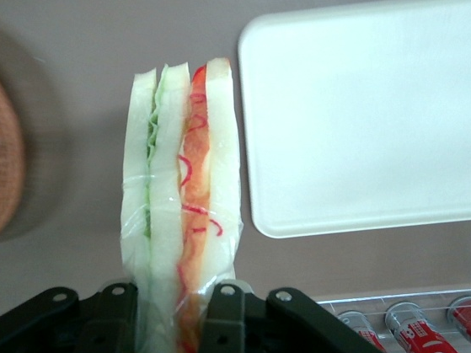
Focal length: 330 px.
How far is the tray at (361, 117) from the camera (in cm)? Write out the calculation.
Real size: about 27.4 cm
Edge pixels: (353, 5), (374, 228)
Apparent size = sqrt((374 - 353)^2 + (228 - 5)^2) = 224 px
Distance from the camera = focal length * real size / apparent size = 330 * 27.4 / 224 = 40.4 cm
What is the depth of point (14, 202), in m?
0.363
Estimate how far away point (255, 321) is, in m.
0.094
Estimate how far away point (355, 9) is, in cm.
35.5
